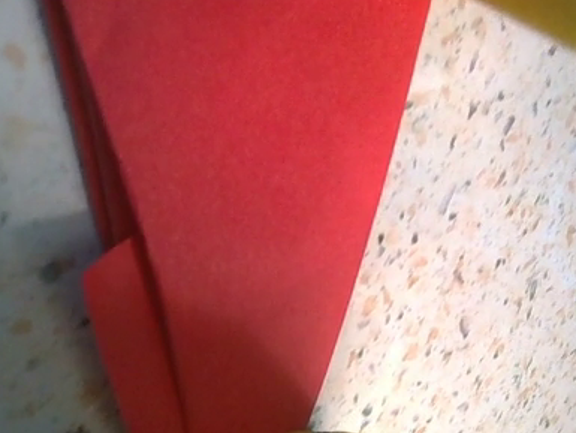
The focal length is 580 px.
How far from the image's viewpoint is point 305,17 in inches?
2.57

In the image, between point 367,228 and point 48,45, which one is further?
point 367,228

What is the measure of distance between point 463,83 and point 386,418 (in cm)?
6.1

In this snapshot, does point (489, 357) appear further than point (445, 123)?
Yes

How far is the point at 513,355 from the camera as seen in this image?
13.4 cm

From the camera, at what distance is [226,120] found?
63mm

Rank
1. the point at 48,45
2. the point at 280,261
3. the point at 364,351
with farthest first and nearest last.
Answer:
the point at 364,351
the point at 280,261
the point at 48,45

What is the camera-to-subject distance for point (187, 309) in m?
0.07

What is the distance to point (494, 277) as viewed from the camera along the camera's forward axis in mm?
116

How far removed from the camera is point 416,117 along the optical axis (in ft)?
0.28

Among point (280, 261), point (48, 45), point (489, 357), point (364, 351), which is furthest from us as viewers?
point (489, 357)

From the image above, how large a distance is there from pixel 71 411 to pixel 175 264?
2.0cm

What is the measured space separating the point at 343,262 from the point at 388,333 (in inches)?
0.89

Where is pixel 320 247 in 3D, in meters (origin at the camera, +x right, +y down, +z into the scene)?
(0.004, 0.004, 0.077)

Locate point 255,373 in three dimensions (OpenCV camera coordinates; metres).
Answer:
(-0.004, 0.021, 0.076)

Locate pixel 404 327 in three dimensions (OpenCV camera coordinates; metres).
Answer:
(0.020, 0.019, 0.100)

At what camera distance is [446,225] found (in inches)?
3.89

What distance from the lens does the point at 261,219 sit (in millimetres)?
69

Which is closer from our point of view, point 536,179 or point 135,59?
point 135,59

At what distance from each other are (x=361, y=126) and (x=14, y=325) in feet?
0.15

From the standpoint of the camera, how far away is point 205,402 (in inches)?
2.83

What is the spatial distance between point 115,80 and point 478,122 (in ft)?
0.20
